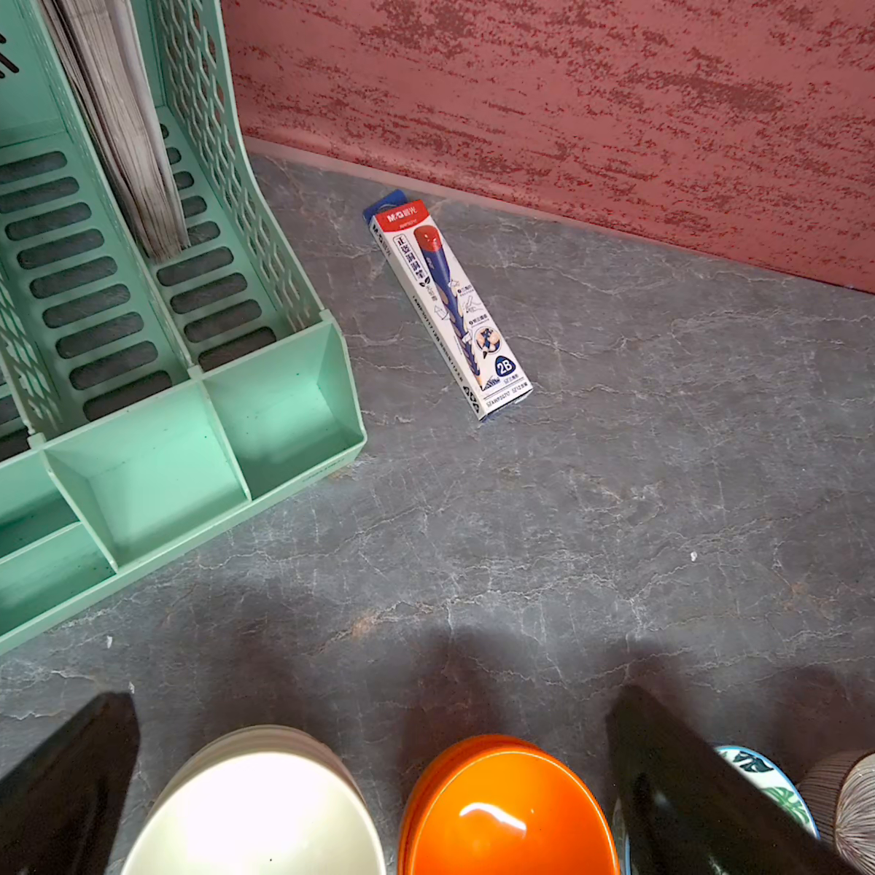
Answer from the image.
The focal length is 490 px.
jaw tips to the round orange bowl at pixel [503, 812] forward along the tool axis: 95 millimeters
the round orange bowl at pixel [503, 812] left-right offset from the jaws: 75 millimeters to the right
side offset from the fingertips to the mint-green plastic file rack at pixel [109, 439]: 139 millimeters to the left
